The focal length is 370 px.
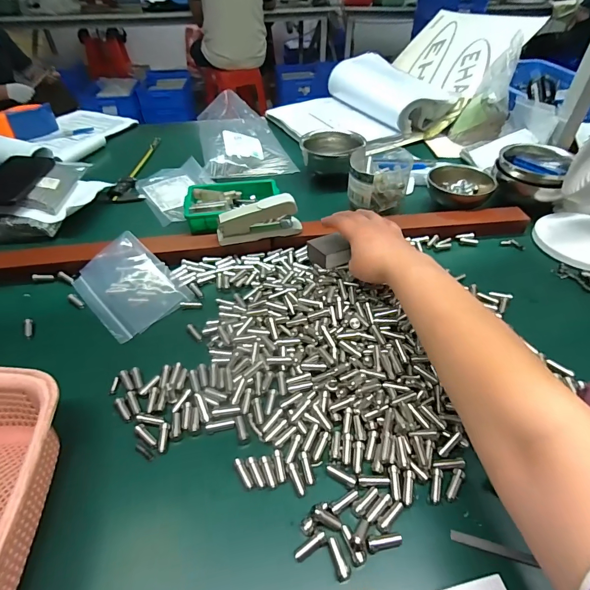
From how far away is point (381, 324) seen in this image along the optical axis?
425 millimetres

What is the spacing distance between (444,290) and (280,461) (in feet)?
0.692

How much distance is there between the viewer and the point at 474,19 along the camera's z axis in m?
1.017

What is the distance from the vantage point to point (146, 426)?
0.358 meters

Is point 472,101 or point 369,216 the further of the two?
point 472,101

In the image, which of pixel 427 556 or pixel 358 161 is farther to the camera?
pixel 358 161

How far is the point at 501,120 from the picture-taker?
80.8 centimetres

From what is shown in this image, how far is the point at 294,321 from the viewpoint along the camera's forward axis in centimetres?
44.5

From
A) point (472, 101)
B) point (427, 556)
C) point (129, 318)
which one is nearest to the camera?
point (427, 556)

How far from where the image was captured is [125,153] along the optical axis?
0.899 meters

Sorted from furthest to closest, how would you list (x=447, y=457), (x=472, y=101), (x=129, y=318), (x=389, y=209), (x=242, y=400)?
(x=472, y=101), (x=389, y=209), (x=129, y=318), (x=242, y=400), (x=447, y=457)

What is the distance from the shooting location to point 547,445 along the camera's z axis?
0.215 meters

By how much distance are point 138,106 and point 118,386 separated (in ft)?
8.542

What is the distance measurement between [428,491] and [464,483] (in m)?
0.033

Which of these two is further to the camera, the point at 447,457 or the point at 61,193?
the point at 61,193

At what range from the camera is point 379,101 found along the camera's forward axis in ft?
3.281

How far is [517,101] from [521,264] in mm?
467

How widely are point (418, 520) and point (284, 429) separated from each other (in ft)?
0.438

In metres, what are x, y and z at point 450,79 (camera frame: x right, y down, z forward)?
(0.402, -0.555, 0.949)

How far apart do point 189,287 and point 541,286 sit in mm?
488

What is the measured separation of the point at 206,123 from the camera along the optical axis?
813 mm

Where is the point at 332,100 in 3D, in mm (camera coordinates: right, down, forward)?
(106, -547, 1035)

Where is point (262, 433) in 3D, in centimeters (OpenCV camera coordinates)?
(-3.1, 13.2, 35.2)
